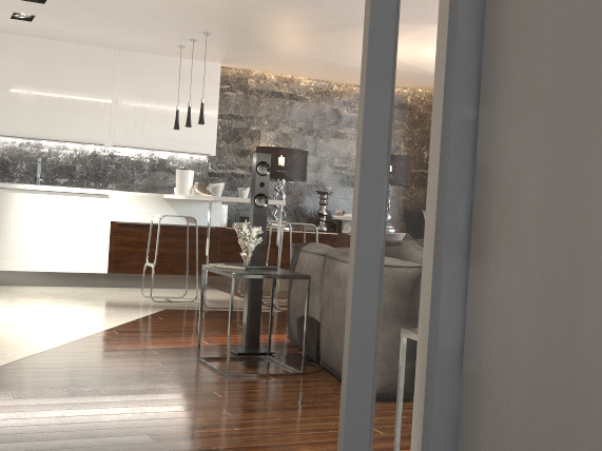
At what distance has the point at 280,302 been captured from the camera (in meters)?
9.26

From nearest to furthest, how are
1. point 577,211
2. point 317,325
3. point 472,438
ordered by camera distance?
1. point 577,211
2. point 472,438
3. point 317,325

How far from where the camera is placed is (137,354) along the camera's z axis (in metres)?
5.75

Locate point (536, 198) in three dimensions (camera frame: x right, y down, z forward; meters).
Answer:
(0.45, -0.05, 1.74)

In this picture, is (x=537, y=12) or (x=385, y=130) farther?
(x=385, y=130)

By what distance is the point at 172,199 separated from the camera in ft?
33.1

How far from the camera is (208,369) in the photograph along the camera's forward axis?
5333 millimetres

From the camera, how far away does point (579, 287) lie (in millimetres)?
1552

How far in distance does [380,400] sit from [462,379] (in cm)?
20

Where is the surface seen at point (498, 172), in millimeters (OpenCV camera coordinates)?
(418, -114, 1939)

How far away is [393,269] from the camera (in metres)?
2.04

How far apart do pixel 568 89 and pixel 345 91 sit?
32.8 ft

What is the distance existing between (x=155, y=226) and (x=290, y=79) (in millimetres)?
2546

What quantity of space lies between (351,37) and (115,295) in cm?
332

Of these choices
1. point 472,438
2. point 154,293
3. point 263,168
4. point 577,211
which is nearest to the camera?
point 577,211

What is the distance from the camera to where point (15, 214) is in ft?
31.4

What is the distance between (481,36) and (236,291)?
8354mm

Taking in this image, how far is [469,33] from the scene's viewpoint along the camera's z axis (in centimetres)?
207

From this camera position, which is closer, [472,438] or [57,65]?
[472,438]

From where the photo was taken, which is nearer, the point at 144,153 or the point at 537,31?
the point at 537,31

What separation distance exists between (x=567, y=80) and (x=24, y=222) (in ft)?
28.1

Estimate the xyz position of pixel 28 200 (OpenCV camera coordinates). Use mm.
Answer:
(-2631, -243, 9604)

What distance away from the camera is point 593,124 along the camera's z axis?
60.4 inches
